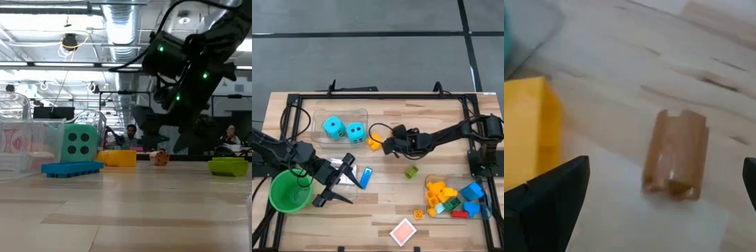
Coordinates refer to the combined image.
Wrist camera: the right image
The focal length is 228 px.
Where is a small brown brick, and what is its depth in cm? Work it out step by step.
Location: (675, 161)
Endpoints: (648, 149), (705, 159)
Apparent span = sqrt((705 - 648)**2 + (159 - 149)**2) = 58 px
Actual span ~ 3.2 cm
Depth = focal length * actual span / apparent span = 228 * 3.2 / 58 = 12.6 cm
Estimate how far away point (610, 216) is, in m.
0.130
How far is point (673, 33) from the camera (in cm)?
18.8
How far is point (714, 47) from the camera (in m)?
0.181
